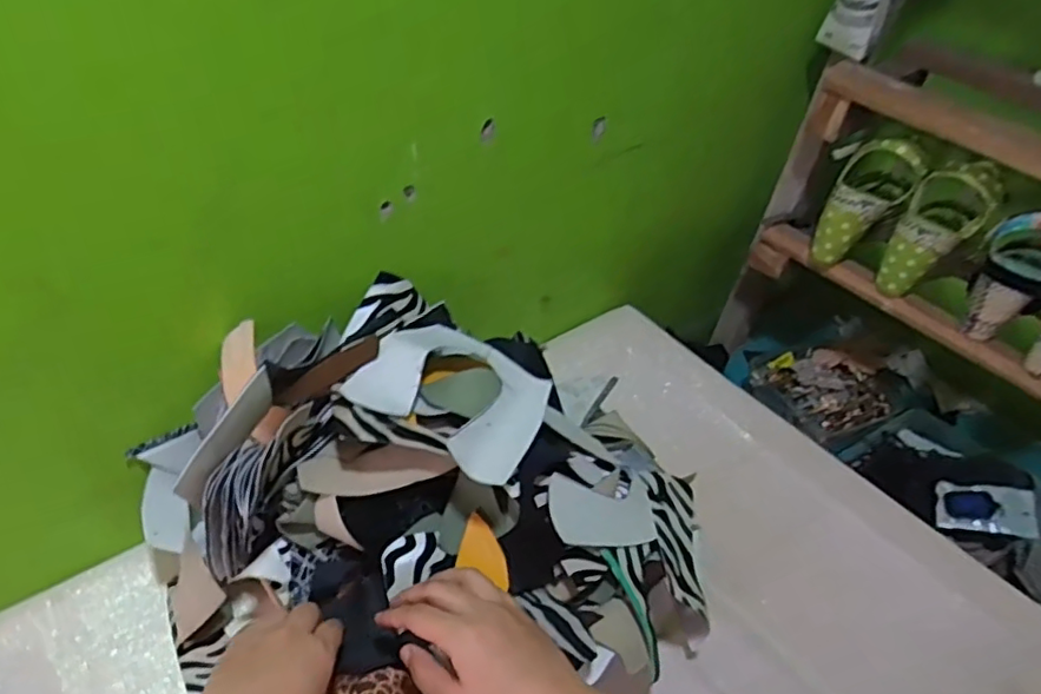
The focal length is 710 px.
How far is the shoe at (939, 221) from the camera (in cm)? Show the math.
Opposite edges: (874, 280), (1001, 172)
Physical size across the line of sight ≈ 18.5 cm
Size in pixels = √((1001 − 874)² + (280 − 172)²) = 167 px
Depth = focal length × physical size / size in pixels = 710 × 18.5 / 167 = 78.7 cm
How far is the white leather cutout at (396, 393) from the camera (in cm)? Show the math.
Opposite edges: (378, 346), (535, 438)
Physical size across the line of sight ≈ 13.7 cm
Size in pixels = √((535 − 378)² + (438 − 346)²) = 182 px
Depth = focal length × physical size / size in pixels = 710 × 13.7 / 182 = 53.4 cm
